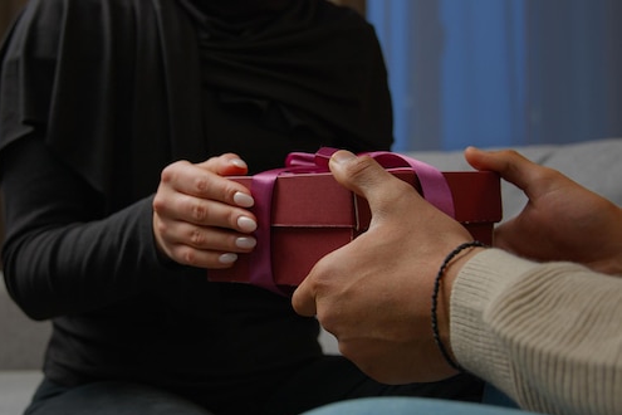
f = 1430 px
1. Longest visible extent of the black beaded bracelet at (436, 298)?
About 7.0 cm, I think.
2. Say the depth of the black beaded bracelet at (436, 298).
Depth: 85.9 cm.
